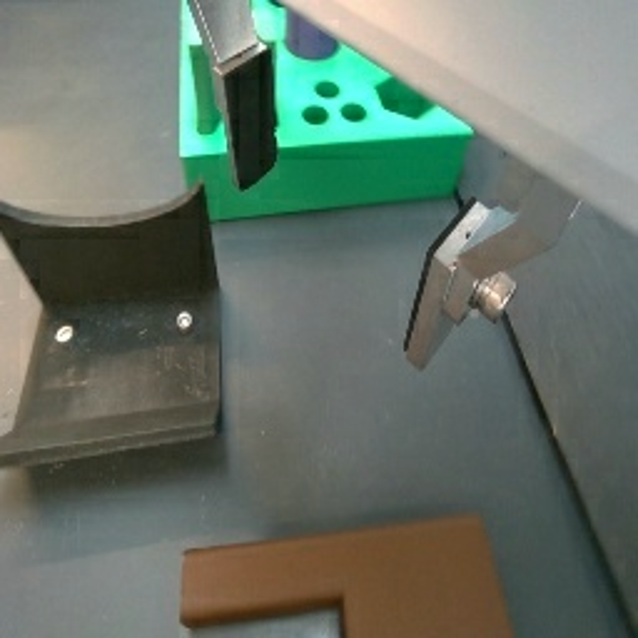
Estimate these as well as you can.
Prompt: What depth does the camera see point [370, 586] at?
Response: Around 18.2 centimeters

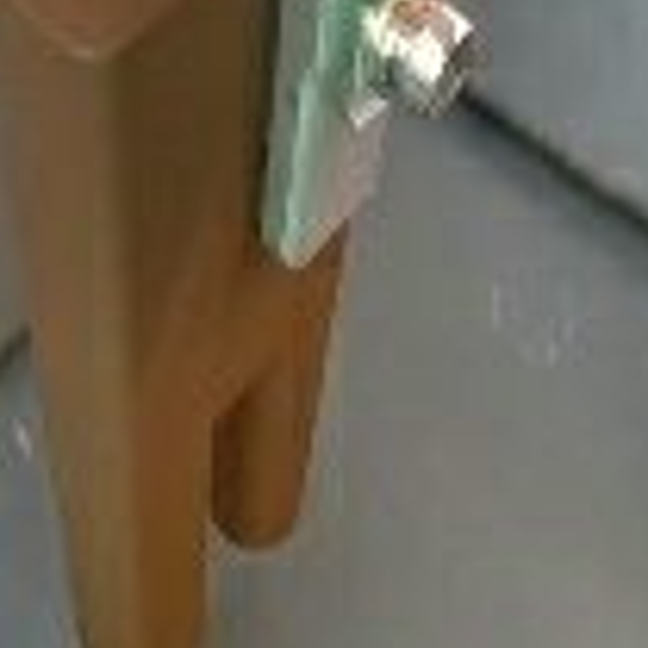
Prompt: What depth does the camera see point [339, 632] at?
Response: Around 28.2 centimeters

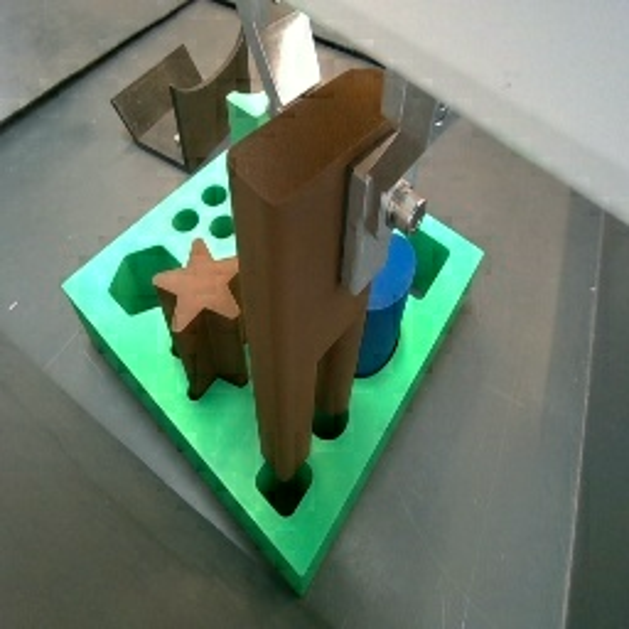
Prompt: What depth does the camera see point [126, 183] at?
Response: Around 41.3 centimeters

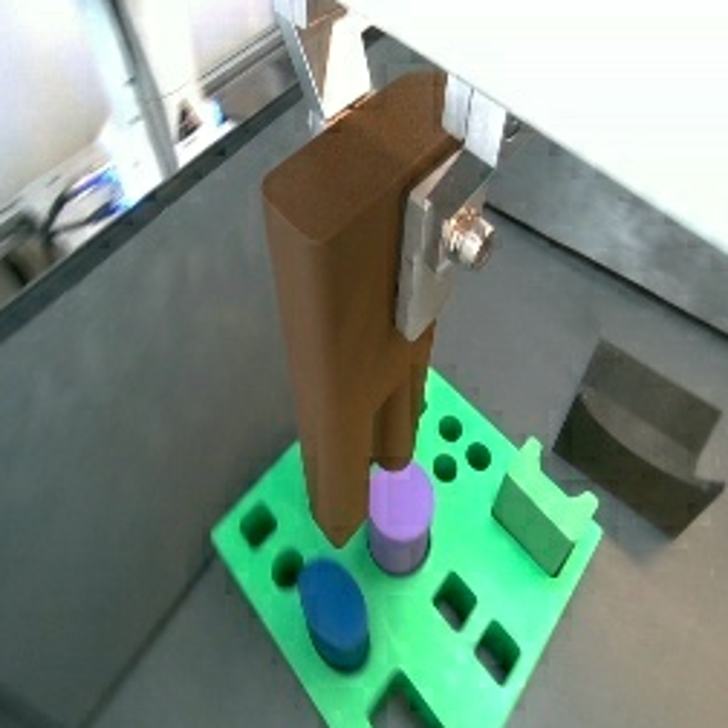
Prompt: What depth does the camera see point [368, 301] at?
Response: Around 14.2 centimeters

